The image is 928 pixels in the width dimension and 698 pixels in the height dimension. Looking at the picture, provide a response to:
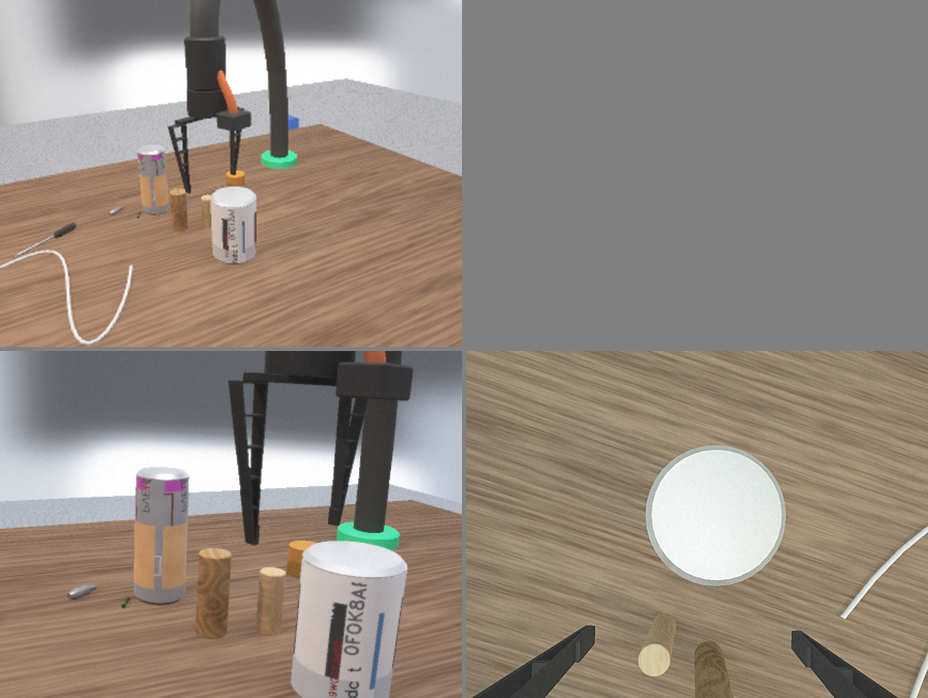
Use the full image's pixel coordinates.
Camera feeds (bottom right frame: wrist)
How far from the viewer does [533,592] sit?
211mm

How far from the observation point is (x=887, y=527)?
0.722 feet

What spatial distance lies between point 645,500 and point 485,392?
197 mm

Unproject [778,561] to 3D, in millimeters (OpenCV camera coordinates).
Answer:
(85, 38, 217)

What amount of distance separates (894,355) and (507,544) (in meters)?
0.45

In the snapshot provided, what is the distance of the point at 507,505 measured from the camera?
0.696 feet

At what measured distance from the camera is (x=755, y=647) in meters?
0.21

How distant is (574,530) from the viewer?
213 millimetres

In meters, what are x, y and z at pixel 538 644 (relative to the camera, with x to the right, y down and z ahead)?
(-0.159, 0.120, 0.210)

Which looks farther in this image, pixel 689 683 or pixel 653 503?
pixel 689 683

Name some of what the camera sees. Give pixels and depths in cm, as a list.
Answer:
- can (716, 515): 10.6 cm
- cylinder (711, 672): 16.6 cm

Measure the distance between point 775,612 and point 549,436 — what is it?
29.3 centimetres

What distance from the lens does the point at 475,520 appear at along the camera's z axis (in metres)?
0.21

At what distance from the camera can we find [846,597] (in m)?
0.22

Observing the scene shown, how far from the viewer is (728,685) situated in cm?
15.8

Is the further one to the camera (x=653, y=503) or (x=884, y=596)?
(x=884, y=596)

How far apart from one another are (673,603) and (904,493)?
269 millimetres
